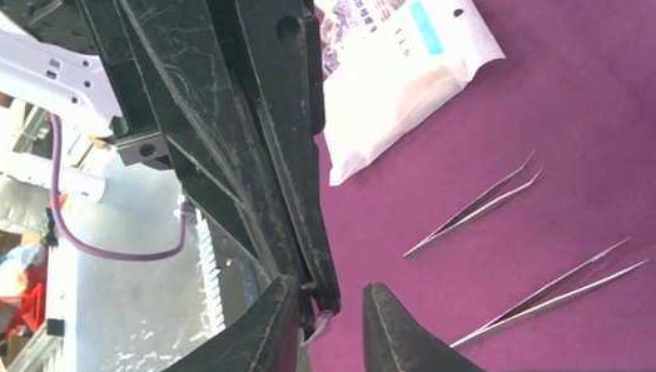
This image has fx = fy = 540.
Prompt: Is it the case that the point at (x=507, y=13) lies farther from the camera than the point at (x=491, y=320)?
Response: Yes

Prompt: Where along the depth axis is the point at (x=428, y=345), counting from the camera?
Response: Approx. 0.094 m

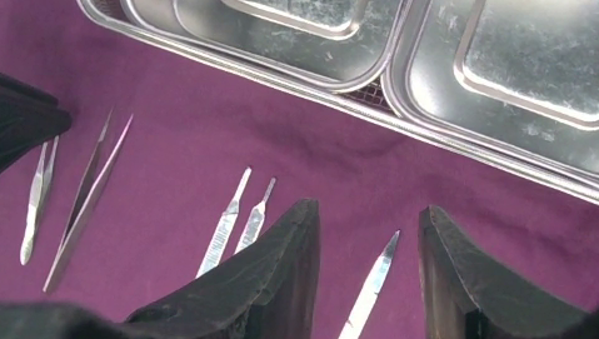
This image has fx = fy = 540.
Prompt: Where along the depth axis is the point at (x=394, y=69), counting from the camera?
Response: Approx. 0.297 m

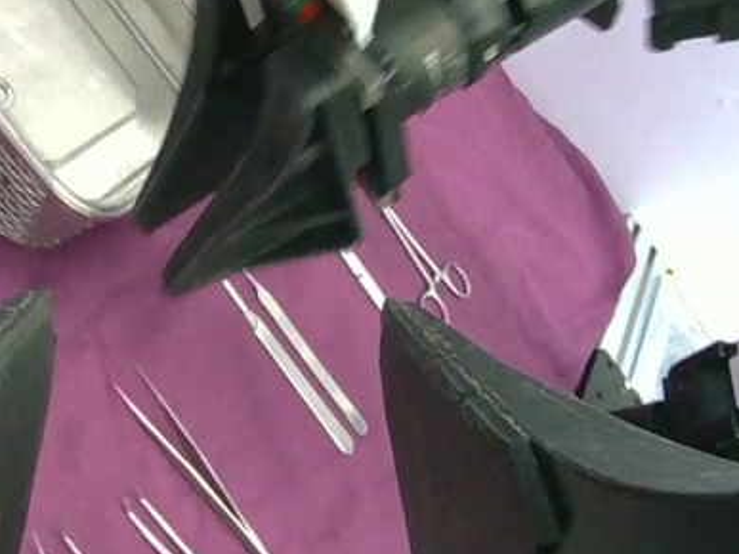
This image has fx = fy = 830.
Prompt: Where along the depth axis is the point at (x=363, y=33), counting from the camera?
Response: Approx. 0.245 m

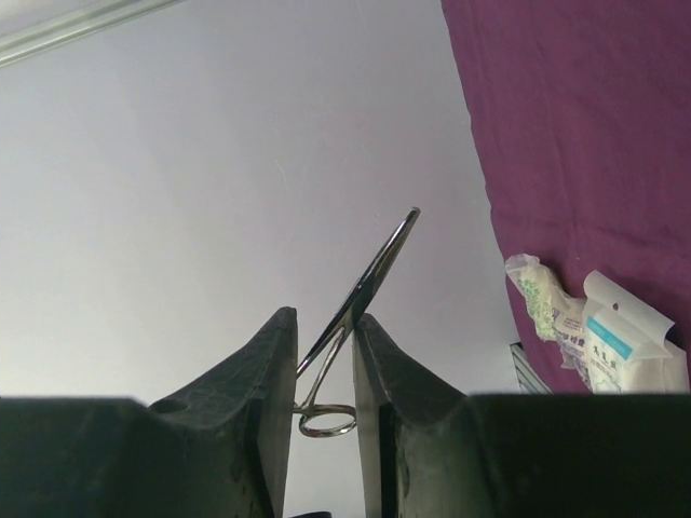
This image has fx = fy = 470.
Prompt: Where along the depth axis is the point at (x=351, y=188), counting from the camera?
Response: Approx. 0.773 m

